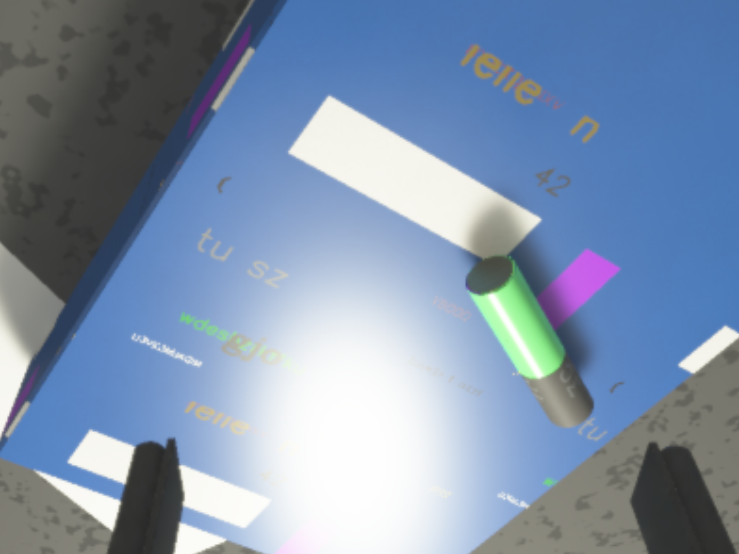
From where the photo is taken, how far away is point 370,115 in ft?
0.463

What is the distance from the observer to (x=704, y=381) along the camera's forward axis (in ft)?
0.766

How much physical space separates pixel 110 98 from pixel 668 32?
110 millimetres

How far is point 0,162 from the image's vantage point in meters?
0.174

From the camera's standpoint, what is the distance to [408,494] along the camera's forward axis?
0.208 meters

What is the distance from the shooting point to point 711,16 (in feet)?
0.442

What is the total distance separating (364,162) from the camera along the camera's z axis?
14.7 cm

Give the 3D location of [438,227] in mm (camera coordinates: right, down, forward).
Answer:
(13, -10, 157)

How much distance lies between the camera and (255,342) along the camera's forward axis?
0.173m

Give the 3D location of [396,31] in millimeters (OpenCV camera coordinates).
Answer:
(5, -41, 132)

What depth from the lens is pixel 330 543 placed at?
219 millimetres

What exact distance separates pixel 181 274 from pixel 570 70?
83mm
